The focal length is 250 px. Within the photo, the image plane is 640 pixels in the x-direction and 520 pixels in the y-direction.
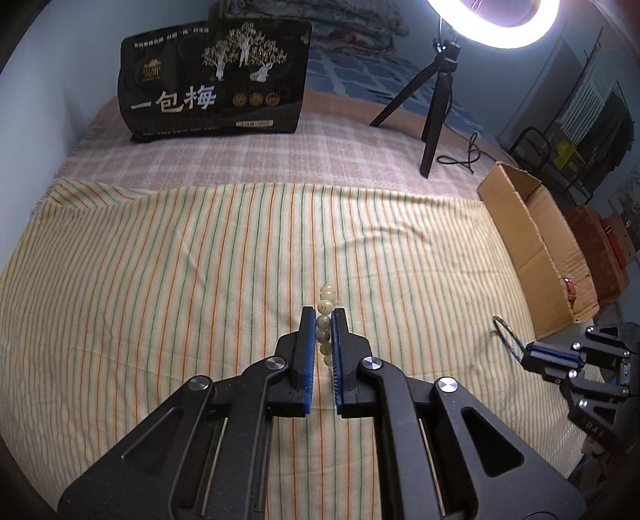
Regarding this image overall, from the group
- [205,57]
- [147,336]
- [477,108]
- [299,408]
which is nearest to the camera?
[299,408]

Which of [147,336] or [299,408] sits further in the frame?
[147,336]

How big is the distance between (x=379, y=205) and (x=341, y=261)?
3.38 inches

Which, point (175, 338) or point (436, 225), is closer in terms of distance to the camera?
point (175, 338)

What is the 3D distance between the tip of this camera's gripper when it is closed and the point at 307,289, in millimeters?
55

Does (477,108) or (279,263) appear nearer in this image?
(279,263)

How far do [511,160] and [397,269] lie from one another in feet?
2.04

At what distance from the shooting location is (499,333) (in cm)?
19.7

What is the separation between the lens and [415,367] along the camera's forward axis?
167 mm

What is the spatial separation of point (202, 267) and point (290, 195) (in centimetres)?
10.6

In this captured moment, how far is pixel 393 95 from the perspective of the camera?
0.53m

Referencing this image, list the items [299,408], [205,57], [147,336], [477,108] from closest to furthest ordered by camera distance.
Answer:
[299,408]
[147,336]
[205,57]
[477,108]

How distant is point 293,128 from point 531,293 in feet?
1.23

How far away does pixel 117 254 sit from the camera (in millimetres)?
155

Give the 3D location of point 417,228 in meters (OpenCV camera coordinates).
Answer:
(0.099, -0.025, 0.240)

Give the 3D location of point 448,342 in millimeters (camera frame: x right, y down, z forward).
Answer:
(110, 77, 183)

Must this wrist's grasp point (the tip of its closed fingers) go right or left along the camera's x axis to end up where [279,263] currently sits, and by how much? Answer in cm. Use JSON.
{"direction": "left", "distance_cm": 3.3}

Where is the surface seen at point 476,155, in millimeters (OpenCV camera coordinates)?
(327, -205, 414)

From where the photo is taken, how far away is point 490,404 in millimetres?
156

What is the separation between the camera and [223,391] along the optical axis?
0.07 metres

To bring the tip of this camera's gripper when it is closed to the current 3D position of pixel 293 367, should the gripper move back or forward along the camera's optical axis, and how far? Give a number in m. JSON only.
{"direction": "back", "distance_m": 0.054}

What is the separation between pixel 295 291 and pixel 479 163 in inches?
17.74

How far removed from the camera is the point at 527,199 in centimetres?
34.4

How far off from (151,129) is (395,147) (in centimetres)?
34.1

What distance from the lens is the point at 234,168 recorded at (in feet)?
0.78

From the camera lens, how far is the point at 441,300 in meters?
0.20

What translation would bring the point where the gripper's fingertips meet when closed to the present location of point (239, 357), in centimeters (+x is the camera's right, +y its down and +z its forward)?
(-5.4, 3.5, 1.6)
